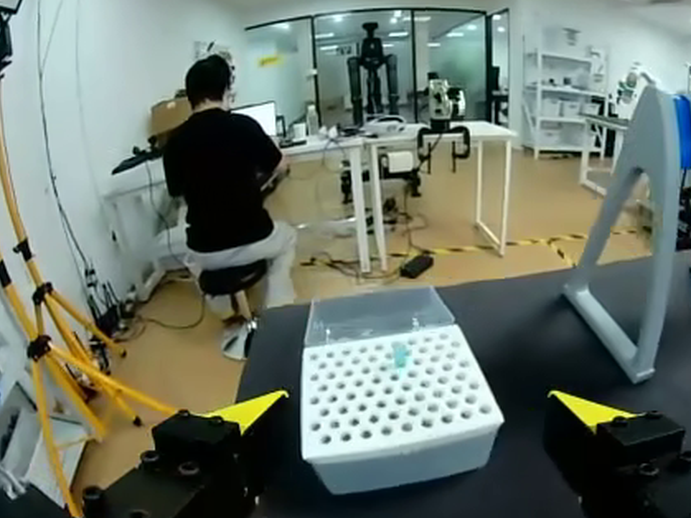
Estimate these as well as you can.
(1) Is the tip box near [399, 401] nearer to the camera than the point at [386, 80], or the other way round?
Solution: the tip box near [399, 401]
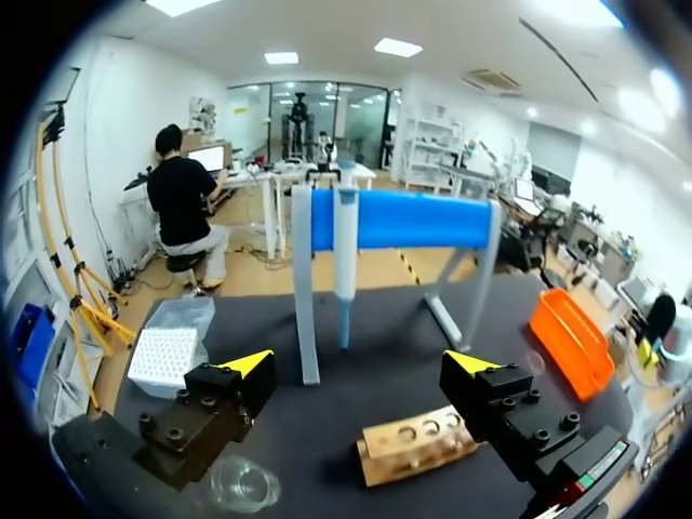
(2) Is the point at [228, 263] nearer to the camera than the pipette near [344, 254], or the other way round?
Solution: the pipette near [344, 254]
